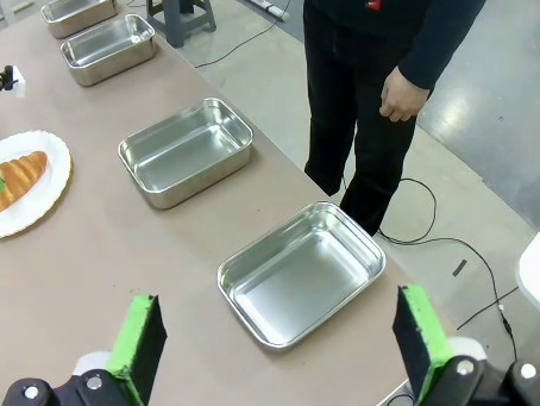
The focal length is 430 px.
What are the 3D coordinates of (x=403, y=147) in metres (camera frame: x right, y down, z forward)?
(0.355, -0.146, 1.094)

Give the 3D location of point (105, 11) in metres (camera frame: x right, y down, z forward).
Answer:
(-0.395, -0.457, 0.906)

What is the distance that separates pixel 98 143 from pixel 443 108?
6.024 feet

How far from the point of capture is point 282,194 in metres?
0.626

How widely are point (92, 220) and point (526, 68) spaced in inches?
105.11

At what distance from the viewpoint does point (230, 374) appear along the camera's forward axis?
0.475 meters

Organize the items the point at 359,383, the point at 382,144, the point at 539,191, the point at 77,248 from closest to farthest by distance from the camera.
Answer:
the point at 359,383, the point at 77,248, the point at 382,144, the point at 539,191

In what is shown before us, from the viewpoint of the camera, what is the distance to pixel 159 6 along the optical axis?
2.411 metres

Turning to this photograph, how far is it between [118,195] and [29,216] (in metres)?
0.147

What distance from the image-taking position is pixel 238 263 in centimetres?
52.7

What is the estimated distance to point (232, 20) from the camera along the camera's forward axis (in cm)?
251.1

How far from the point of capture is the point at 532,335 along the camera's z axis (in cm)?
133.7

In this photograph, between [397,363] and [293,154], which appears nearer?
[397,363]

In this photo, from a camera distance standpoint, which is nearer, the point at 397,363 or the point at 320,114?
the point at 397,363

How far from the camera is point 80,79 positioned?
0.760m

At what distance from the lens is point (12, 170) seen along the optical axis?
60.3 centimetres

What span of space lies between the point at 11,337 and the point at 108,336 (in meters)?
0.147

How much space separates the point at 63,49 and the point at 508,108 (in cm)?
216.3

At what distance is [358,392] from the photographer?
0.461 metres

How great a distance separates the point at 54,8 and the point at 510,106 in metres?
2.200

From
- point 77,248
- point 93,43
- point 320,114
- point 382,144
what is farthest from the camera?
point 320,114

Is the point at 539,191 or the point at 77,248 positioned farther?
the point at 539,191

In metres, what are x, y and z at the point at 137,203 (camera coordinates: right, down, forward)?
(-0.197, 0.001, 0.619)
